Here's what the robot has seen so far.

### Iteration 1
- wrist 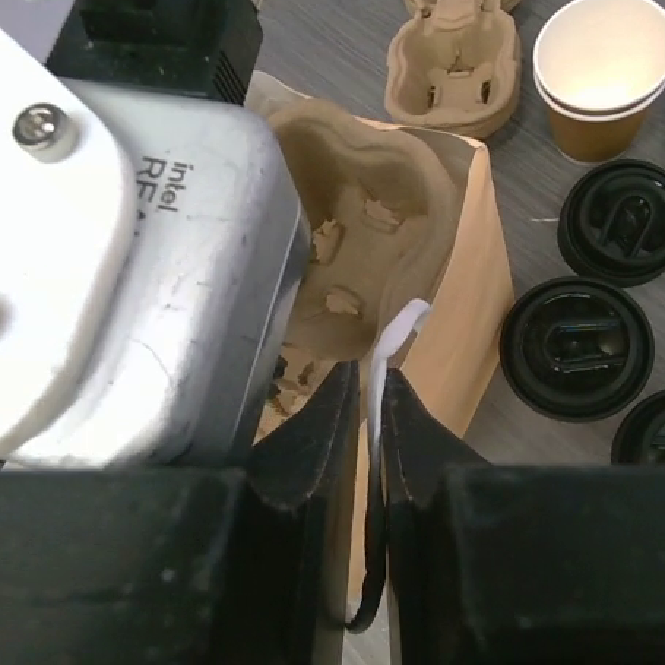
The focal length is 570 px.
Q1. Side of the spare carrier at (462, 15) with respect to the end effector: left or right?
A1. The spare carrier at (462, 15)? right.


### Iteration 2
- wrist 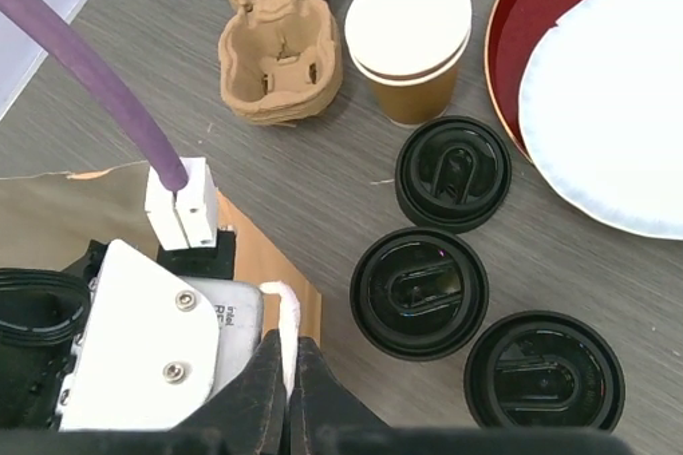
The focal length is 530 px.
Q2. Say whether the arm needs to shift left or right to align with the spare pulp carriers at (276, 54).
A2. Left, I think.

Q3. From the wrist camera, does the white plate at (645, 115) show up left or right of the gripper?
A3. right


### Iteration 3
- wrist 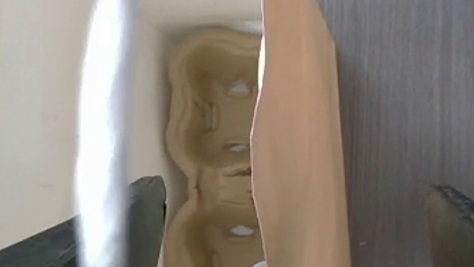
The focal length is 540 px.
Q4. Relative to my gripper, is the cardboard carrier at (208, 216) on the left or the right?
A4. Looks like left.

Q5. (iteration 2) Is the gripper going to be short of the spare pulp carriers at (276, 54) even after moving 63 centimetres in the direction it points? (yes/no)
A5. No

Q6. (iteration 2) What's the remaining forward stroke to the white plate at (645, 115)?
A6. Around 27.4 centimetres to go.

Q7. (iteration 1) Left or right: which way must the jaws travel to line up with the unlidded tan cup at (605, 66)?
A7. Pretty sure it's right.

